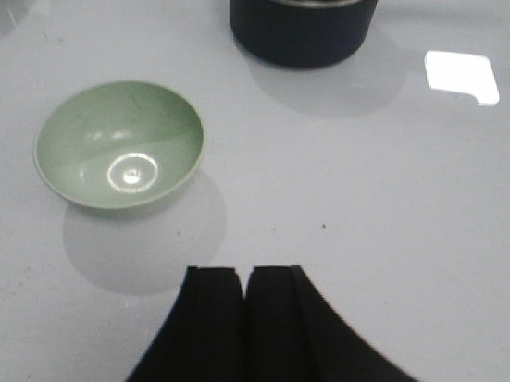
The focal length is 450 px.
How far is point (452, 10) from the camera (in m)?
0.575
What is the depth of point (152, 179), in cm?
41.5
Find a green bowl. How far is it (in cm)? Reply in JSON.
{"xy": [120, 146], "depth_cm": 43.6}
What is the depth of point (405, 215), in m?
0.403
